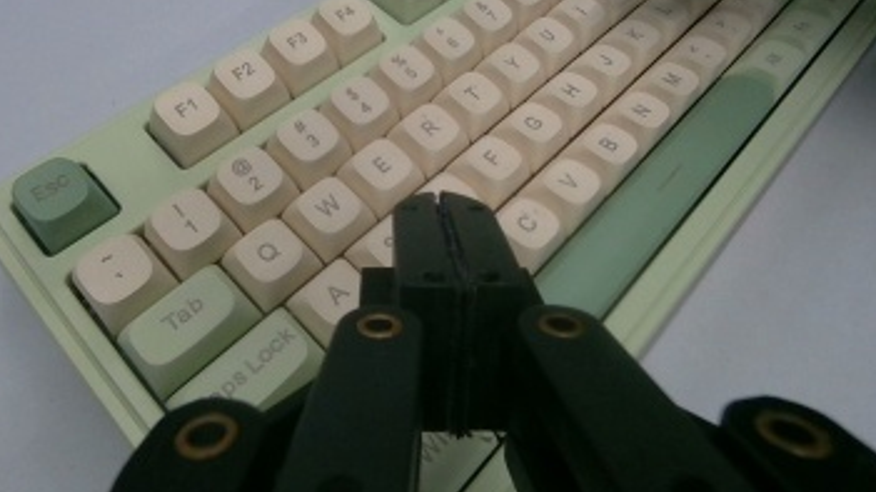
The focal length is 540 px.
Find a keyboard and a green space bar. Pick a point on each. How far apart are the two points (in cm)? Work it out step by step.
Keyboard: at (532, 83), depth ~ 16.5 cm
Green space bar: at (590, 273), depth ~ 13.1 cm
Gap across the image ~ 5.4 cm
Depth gap = 16.5 - 13.1 = 3.4 cm
Straight-line distance = sqrt(gap across the image**2 + depth gap**2) = sqrt(5.4**2 + 3.4**2) = 6.4 cm
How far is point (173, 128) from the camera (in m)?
0.139
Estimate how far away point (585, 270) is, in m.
0.131
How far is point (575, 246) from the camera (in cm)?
13.6
